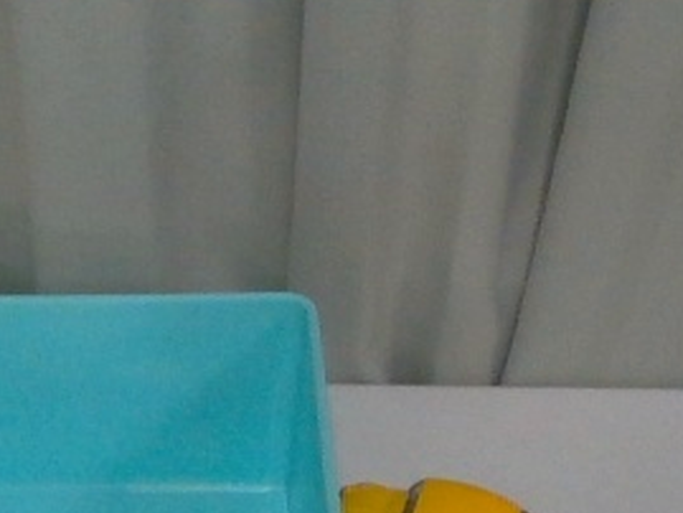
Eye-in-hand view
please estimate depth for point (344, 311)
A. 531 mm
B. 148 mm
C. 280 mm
A. 531 mm

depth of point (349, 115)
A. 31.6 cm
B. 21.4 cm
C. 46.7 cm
C. 46.7 cm

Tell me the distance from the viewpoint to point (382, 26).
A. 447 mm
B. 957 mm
A. 447 mm

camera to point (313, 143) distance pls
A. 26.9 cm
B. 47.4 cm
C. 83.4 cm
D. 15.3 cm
B. 47.4 cm

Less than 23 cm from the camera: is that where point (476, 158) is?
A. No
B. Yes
A. No

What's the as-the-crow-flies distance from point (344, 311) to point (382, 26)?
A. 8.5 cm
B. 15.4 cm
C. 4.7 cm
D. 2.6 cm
B. 15.4 cm

